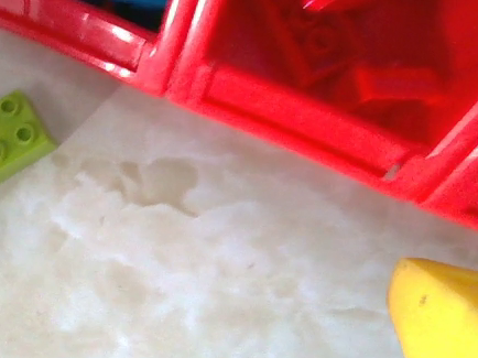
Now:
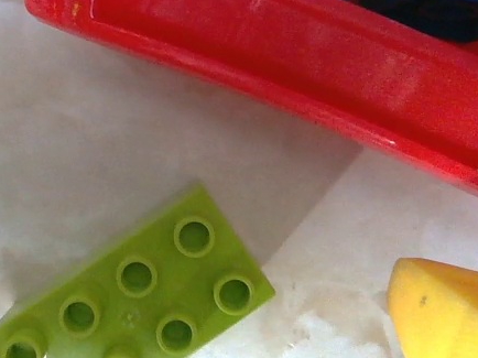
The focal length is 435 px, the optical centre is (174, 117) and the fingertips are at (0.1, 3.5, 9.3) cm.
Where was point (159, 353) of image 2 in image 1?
out of view
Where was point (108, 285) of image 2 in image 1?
out of view
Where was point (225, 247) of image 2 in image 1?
[23, 114]
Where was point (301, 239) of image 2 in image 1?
[81, 132]
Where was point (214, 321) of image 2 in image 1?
[14, 149]
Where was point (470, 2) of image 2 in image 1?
[132, 2]
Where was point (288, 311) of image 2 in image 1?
[71, 171]
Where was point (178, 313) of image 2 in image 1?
out of view
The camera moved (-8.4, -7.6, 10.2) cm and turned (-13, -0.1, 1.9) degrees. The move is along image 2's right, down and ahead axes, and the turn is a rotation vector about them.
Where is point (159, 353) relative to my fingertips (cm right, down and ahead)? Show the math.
Same point in image 1: out of view, so can't triangulate
Estimated depth: about 10.1 cm
Right of the camera = (x - centre x) * depth / focal length = (159 - 174) * 10.1 / 435 = -0.3 cm
Down from the camera = (y - centre y) * depth / focal length = (353 - 117) * 10.1 / 435 = 5.5 cm
Offset = (right, down, depth) - fingertips = (-0.3, 5.5, 10.1) - (0.1, 3.5, 9.3) = (-0.4, 2.0, 0.8) cm
Would the fingertips close on that exact spot? no
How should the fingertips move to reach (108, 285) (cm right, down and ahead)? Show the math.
Same point in image 1: out of view, so can't triangulate
Estimated depth: about 10.1 cm
Right of the camera = (x - centre x) * depth / focal length = (108 - 174) * 10.1 / 435 = -1.5 cm
Down from the camera = (y - centre y) * depth / focal length = (285 - 117) * 10.1 / 435 = 3.9 cm
Offset = (right, down, depth) - fingertips = (-1.5, 3.9, 10.1) - (0.1, 3.5, 9.3) = (-1.6, 0.4, 0.8) cm
Would the fingertips close on that exact spot? maybe
